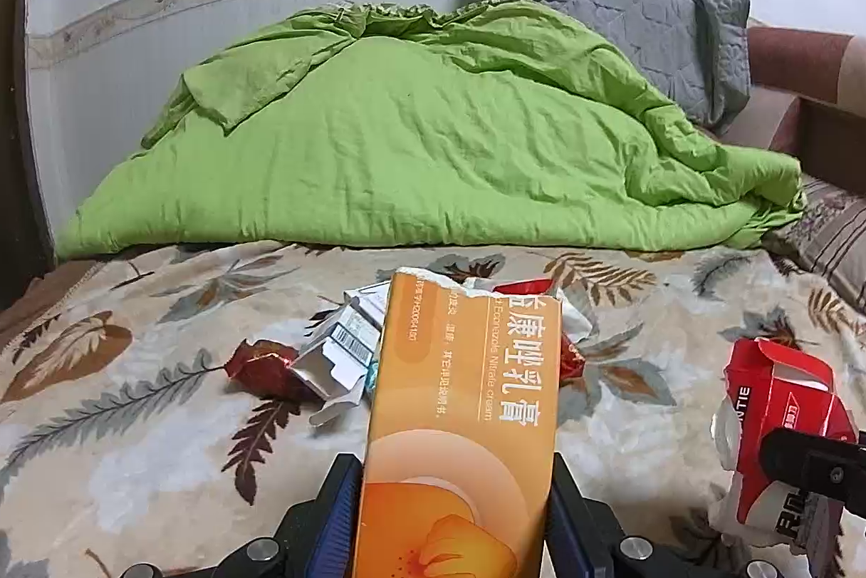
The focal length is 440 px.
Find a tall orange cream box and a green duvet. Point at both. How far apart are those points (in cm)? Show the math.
Tall orange cream box: at (461, 427), depth: about 10.5 cm
Green duvet: at (493, 122), depth: about 61.8 cm
Offset across the image: about 38.2 cm
Depth offset = 61.8 - 10.5 = 51.3 cm
Total distance = sqrt(offset across the image^2 + depth offset^2) = sqrt(38.2^2 + 51.3^2) = 64.0 cm
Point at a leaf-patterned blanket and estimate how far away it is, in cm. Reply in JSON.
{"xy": [105, 447], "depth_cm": 23.1}
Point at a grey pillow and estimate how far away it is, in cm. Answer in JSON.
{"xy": [684, 35], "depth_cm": 70.2}
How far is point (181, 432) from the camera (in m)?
0.251
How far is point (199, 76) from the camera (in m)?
0.555
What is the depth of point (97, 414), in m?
0.258
